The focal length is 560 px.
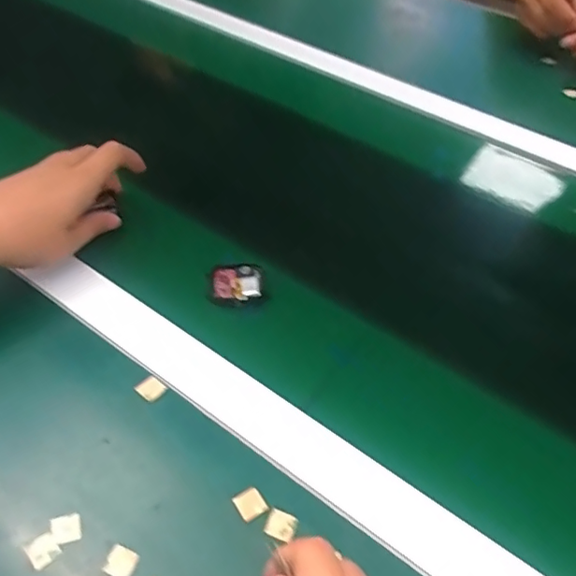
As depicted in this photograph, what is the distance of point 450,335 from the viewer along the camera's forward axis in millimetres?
996

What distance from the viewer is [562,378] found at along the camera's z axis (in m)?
0.999

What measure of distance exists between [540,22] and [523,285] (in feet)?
1.381

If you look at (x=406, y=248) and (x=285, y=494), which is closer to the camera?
(x=285, y=494)

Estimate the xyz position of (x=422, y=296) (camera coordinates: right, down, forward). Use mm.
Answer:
(228, 15, 967)

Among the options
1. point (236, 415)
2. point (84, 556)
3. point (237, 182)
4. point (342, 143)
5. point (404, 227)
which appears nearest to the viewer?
point (84, 556)

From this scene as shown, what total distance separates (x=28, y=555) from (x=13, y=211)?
0.760 ft

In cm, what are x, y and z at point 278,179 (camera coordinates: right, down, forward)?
(-1.2, -13.4, 69.7)

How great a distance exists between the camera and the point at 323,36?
1.542m

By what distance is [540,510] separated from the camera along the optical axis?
0.491 meters

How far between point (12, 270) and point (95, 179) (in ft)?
0.302

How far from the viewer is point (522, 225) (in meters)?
0.929

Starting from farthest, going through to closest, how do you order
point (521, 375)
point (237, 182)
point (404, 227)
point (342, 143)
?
point (521, 375)
point (404, 227)
point (342, 143)
point (237, 182)

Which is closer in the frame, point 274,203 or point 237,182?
point 237,182

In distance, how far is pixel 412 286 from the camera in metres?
0.952

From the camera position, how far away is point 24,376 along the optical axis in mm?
394

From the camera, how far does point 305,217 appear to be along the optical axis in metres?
0.783

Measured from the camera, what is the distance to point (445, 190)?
0.876 metres

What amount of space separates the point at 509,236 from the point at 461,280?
0.104 metres

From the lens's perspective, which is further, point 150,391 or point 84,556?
point 150,391

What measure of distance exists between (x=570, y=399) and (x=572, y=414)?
2.6cm

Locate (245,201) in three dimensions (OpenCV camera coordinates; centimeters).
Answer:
(-5.2, -10.6, 69.1)

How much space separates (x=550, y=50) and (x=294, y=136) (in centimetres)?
36.7
